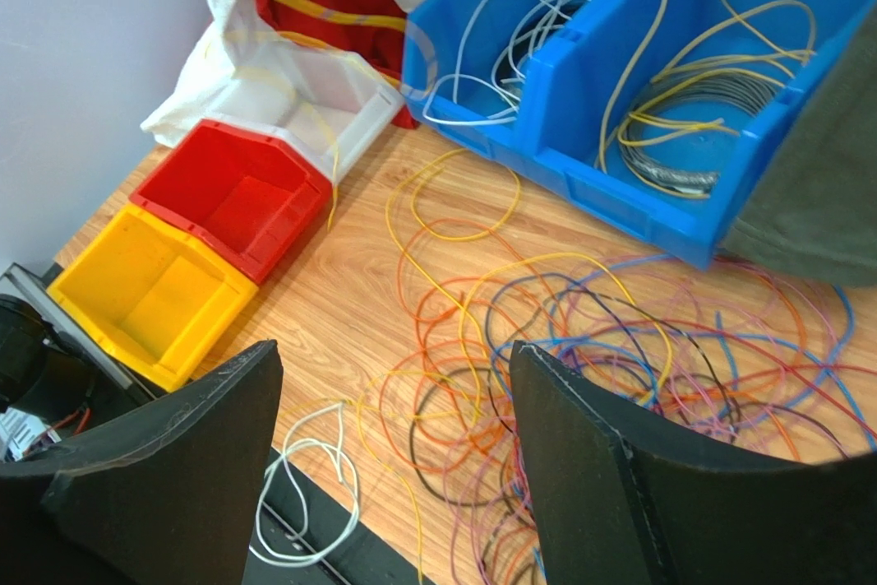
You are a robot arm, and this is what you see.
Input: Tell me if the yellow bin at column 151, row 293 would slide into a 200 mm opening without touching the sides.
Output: Yes
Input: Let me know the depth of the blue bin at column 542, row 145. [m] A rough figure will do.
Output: 0.40 m
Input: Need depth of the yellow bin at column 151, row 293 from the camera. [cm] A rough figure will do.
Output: 58 cm
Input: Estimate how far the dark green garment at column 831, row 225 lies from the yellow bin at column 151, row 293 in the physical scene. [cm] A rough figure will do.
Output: 58 cm
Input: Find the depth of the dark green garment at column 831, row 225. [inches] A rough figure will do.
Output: 10 in
